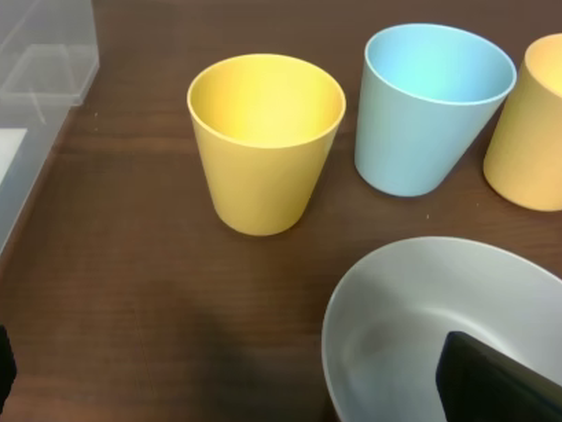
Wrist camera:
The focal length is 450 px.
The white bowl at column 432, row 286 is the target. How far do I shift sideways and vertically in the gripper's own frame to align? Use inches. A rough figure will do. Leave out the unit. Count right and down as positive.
[4, 2]

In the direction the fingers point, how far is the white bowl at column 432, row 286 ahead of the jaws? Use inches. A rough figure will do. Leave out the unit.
4

